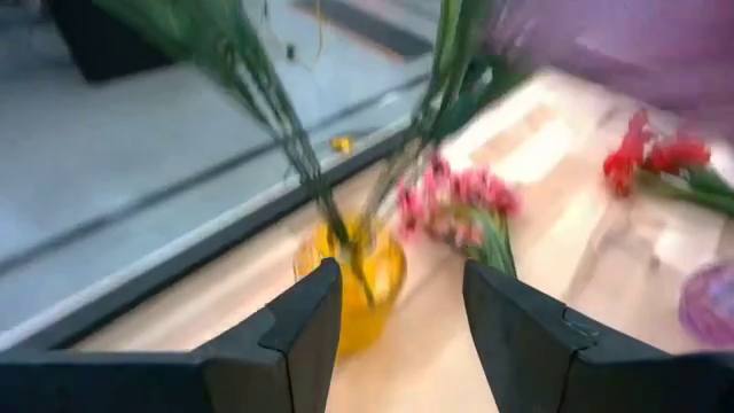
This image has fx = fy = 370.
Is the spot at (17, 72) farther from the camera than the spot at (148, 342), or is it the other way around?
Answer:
The spot at (17, 72)
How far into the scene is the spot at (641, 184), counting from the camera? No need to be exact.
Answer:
About 17 in
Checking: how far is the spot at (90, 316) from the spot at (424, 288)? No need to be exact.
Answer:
About 10 in
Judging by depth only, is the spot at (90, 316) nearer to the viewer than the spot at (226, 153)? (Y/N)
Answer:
Y
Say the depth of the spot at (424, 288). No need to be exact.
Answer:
About 13 in
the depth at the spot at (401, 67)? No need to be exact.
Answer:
About 96 in
